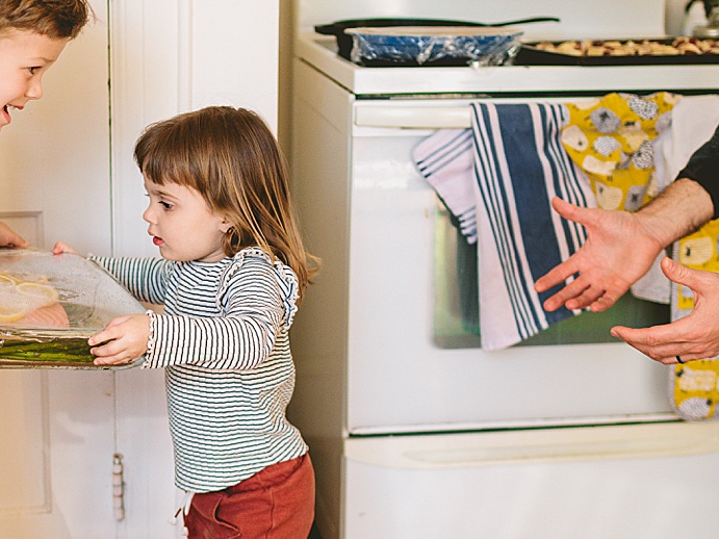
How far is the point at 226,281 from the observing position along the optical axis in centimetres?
156

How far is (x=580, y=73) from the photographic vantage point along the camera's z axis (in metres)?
2.08

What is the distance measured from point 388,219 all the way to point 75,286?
707 mm

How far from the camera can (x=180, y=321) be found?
1.44m

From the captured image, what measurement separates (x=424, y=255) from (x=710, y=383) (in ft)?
1.84

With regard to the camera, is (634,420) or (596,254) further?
(634,420)

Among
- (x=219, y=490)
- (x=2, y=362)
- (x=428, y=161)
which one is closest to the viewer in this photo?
(x=2, y=362)

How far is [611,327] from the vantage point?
2221 millimetres

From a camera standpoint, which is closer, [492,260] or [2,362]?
[2,362]

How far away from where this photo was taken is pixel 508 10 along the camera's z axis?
107 inches

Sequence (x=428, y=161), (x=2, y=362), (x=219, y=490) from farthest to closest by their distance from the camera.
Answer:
(x=428, y=161) > (x=219, y=490) > (x=2, y=362)

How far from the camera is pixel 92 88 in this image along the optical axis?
181cm

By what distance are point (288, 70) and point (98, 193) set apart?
94 cm

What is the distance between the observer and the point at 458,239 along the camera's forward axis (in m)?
2.10

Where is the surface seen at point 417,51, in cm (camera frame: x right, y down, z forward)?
(10, -36, 207)

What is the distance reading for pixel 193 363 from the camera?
4.74ft

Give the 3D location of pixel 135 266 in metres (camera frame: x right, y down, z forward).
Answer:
(-0.31, 0.00, 1.71)

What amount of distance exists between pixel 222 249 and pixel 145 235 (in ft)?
1.04

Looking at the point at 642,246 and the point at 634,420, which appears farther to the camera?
the point at 634,420

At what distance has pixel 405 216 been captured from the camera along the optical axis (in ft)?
6.80

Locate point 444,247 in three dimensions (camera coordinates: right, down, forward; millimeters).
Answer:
(141, -38, 2099)

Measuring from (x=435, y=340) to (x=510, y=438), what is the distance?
9.2 inches

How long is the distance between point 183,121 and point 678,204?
0.73 metres
